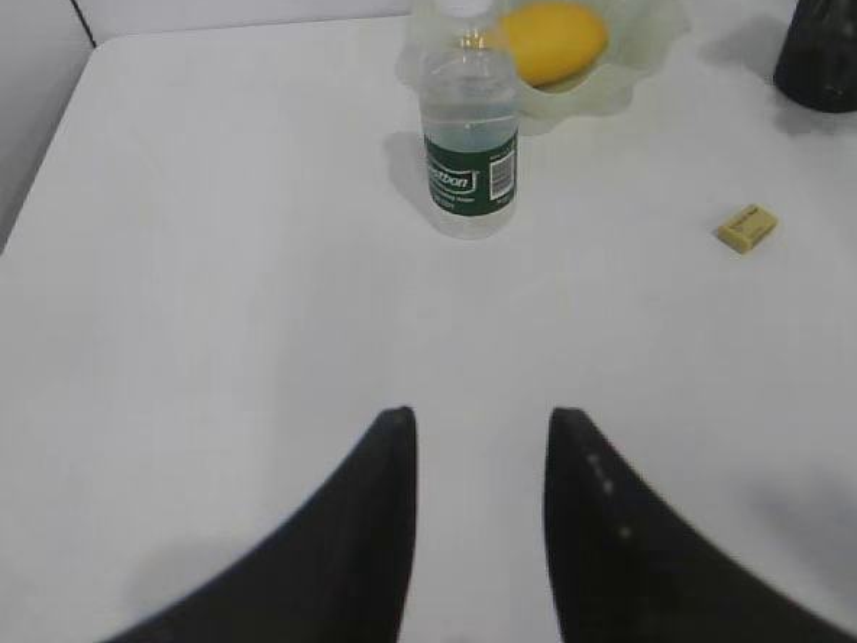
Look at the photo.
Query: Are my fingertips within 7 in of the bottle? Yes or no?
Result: No.
